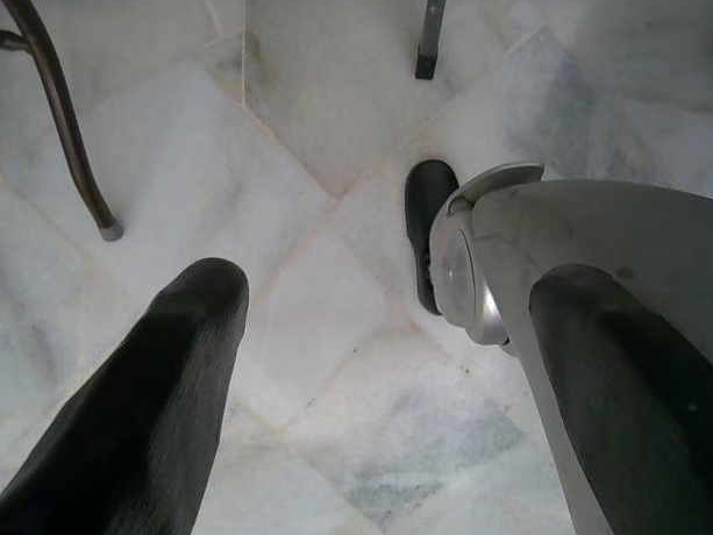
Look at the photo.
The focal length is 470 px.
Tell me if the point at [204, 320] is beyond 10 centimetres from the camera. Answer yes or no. no
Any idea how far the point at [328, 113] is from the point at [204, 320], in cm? 52.8 centimetres
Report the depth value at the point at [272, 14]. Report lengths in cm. 54.9 centimetres
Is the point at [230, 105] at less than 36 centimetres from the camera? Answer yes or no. no
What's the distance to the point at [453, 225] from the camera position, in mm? 327 millimetres
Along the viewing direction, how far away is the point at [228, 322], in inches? 3.4 inches
